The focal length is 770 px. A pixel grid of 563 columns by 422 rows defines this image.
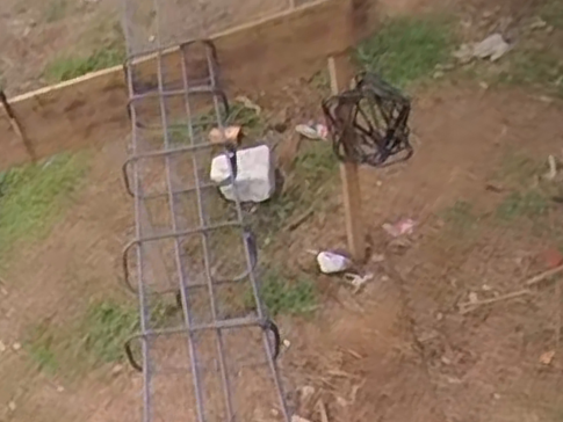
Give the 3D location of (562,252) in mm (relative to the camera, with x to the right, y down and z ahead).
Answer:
(758, 111, 2069)

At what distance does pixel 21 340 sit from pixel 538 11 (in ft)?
6.640

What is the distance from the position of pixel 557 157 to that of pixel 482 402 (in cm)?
89.5

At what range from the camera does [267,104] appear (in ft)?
9.659

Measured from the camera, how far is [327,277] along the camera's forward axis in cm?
219.4

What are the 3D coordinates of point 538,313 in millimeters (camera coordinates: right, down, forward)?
(656, 263, 1964)

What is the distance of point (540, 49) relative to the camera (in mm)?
2657

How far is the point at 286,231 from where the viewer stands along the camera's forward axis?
243.5 cm

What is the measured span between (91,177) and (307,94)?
2.767ft

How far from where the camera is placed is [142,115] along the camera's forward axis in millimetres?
1502

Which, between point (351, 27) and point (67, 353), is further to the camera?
point (67, 353)

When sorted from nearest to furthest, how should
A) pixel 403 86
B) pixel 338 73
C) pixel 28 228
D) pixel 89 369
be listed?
pixel 338 73 < pixel 89 369 < pixel 28 228 < pixel 403 86

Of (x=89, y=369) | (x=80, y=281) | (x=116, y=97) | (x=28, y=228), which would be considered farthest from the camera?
(x=28, y=228)

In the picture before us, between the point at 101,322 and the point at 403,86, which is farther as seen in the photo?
the point at 403,86

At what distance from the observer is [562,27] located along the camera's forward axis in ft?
8.852

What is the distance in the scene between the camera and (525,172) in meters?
2.375

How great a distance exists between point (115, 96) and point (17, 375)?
0.885 m

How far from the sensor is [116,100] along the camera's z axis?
5.349 feet

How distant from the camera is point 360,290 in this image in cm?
213.2

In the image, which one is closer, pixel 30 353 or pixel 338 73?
pixel 338 73

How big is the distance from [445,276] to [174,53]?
99.1 centimetres

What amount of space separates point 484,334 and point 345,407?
1.348 feet

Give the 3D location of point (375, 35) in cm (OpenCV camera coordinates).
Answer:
(32.3, -60.3, 264.7)
